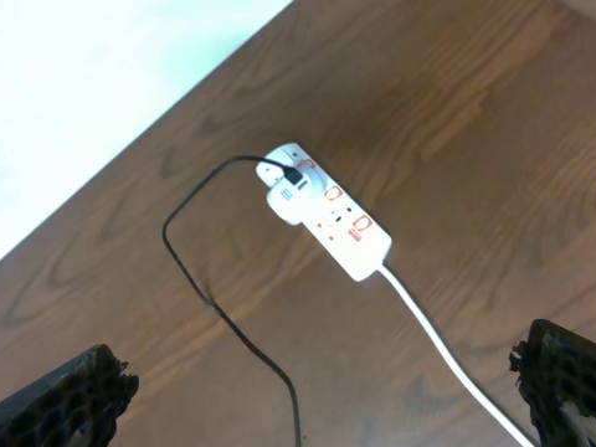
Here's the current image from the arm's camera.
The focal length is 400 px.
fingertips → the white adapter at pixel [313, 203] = 39.9 cm
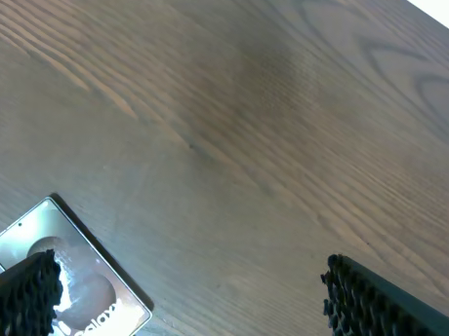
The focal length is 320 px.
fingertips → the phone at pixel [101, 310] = 27.2 cm
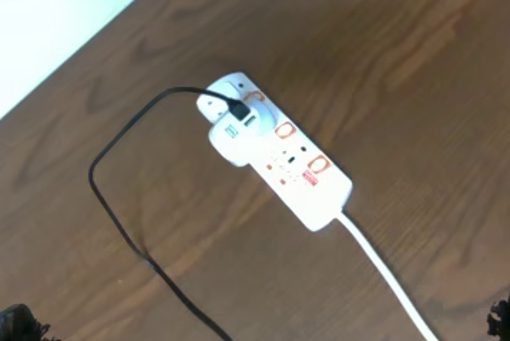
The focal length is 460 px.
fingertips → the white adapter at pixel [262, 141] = 40.0 cm
